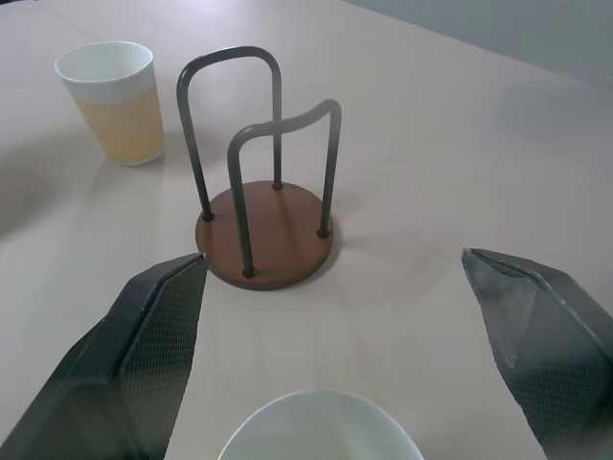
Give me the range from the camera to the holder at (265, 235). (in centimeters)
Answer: around 28.8 centimeters
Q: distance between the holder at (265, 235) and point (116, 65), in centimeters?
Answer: around 20.2 centimeters
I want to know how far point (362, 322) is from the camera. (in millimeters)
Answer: around 249 millimeters
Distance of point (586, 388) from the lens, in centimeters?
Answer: around 6.1 centimeters
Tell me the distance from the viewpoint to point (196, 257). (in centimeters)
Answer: around 9.5 centimeters
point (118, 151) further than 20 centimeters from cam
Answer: yes
